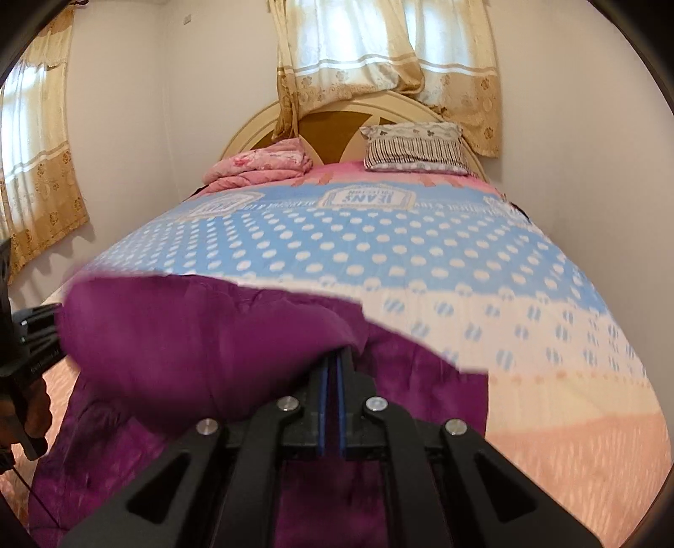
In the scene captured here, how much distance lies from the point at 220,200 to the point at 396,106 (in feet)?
3.741

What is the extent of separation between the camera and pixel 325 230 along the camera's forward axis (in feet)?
1.924

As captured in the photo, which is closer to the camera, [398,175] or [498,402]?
[498,402]

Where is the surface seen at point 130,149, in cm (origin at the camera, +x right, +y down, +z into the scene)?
(-155.9, -108.7, 134.6)

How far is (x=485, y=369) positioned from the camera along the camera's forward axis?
0.779ft

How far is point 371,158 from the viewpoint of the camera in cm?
123.9

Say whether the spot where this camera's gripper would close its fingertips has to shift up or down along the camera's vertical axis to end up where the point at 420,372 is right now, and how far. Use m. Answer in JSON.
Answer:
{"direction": "down", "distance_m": 0.043}

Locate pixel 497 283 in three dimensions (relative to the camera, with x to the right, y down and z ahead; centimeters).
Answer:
(27.6, -0.8, 36.3)

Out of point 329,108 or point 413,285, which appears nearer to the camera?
point 413,285

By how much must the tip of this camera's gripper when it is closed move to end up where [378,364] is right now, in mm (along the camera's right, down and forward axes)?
(47, 39, 115)

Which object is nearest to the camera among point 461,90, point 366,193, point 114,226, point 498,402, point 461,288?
point 498,402

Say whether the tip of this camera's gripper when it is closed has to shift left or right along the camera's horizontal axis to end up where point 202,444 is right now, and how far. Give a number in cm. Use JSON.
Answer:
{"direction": "left", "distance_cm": 3.5}

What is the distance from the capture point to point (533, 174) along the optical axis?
3.870 feet

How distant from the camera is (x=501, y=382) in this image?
21.9cm

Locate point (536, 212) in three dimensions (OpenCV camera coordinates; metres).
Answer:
(1.415, -0.520, 1.299)

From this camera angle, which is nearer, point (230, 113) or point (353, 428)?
point (353, 428)

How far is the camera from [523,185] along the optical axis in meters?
1.253

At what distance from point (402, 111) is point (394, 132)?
0.636 feet

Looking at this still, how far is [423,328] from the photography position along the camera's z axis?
1.001 feet

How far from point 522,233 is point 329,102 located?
133.7 centimetres

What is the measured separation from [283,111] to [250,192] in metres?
0.755

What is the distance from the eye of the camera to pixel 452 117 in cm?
120.7

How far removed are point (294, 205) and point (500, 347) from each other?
710 millimetres

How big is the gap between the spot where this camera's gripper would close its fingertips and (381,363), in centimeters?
13.2

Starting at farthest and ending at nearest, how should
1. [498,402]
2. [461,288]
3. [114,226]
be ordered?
[114,226]
[461,288]
[498,402]

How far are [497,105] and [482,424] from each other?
173.9 cm

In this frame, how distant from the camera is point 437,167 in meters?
1.134
